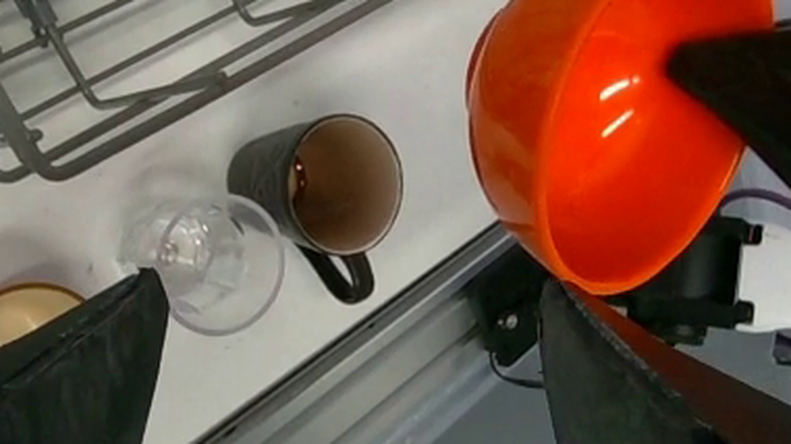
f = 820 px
How far is the mug near 326,175 laterally from where the fingertips are? Reply in plain English.
Answer: The arm's lateral step to align the jaws with the mug near 326,175 is 1.1 inches to the left.
Where is the small orange cup near 603,164 left-right relative to the gripper fingers, and how far? Reply in plain English.
Answer: I need to move sideways to line up with the small orange cup near 603,164, and the move is 3.2 inches to the right.
Moving forward 3.2 inches along where it's aimed, does the hand stay short of the small orange cup near 603,164? Reply YES or NO.
Answer: YES
After going 20 inches forward, am I still short of the mug near 326,175? Reply YES or NO.
Answer: NO
